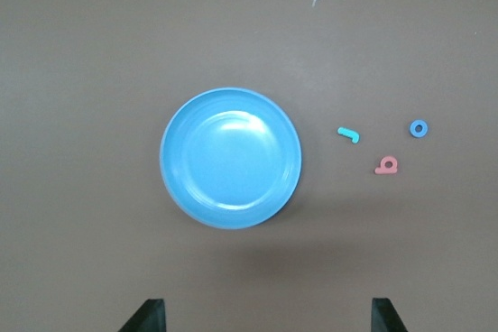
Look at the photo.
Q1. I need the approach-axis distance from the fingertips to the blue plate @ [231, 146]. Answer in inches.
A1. ~13.7 in

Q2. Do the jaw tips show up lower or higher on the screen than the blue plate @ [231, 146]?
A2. lower

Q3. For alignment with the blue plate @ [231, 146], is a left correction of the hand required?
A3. yes

